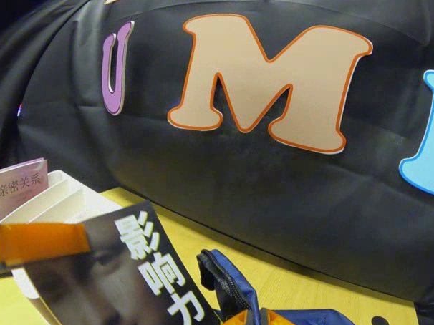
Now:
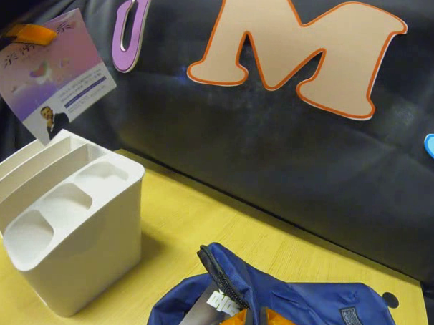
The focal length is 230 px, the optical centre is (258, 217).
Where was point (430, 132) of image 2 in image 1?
[404, 156]
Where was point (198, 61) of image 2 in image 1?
[176, 106]
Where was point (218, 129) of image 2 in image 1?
[202, 171]
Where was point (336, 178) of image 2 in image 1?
[315, 212]
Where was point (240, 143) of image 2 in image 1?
[223, 183]
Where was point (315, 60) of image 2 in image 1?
[283, 97]
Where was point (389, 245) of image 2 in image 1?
[377, 271]
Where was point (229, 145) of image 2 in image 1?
[213, 185]
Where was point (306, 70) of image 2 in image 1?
[276, 108]
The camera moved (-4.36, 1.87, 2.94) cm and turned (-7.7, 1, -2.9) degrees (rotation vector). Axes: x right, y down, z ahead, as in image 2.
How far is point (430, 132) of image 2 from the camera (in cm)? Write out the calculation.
Match in image 1: (404, 156)
Lens distortion: too large to triangulate
Estimated depth ≈ 30.4 cm
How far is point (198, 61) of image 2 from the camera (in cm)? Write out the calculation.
Match in image 1: (176, 106)
Lens distortion: too large to triangulate
Estimated depth ≈ 34.3 cm
